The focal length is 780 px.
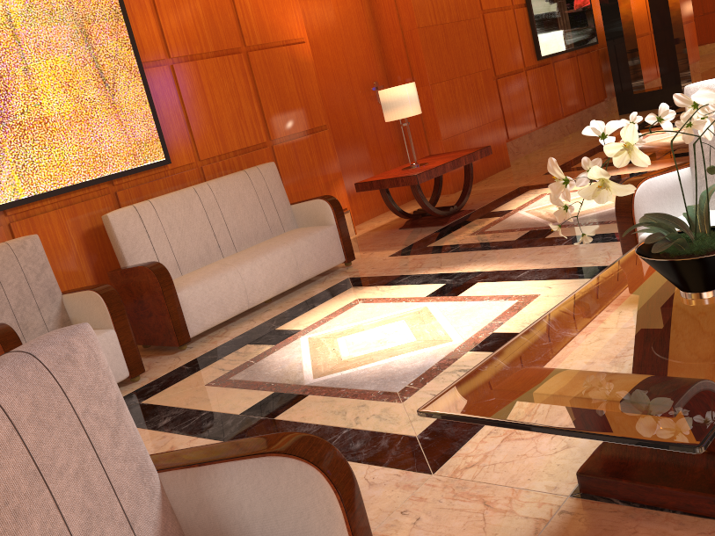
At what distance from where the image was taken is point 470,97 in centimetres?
881

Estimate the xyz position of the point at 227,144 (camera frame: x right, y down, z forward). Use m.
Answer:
(-1.05, -1.00, 6.29)

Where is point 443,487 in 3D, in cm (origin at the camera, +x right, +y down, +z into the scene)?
(28, 72, 258)

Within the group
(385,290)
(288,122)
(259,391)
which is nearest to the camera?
(259,391)

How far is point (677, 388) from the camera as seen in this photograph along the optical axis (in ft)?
5.81

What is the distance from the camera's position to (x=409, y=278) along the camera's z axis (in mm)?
5351

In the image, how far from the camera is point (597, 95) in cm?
1181

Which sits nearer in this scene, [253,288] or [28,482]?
[28,482]

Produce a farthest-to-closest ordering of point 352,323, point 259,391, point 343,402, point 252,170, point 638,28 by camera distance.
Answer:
point 638,28 → point 252,170 → point 352,323 → point 259,391 → point 343,402

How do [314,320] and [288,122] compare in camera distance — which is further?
[288,122]

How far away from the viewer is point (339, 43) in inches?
312

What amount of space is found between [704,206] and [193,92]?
4.54 metres

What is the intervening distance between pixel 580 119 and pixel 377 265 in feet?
21.7

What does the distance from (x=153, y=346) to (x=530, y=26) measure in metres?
7.25

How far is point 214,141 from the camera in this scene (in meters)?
6.19

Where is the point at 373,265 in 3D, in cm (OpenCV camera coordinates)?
(12, -2, 602)

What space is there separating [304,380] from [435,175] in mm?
3214

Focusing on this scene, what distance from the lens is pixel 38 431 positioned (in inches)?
59.8

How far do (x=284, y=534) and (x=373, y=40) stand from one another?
7.28 metres

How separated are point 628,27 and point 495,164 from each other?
4.28 m

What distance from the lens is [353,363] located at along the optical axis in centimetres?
397

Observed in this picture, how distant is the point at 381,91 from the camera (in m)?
6.80

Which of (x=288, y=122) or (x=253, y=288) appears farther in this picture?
(x=288, y=122)
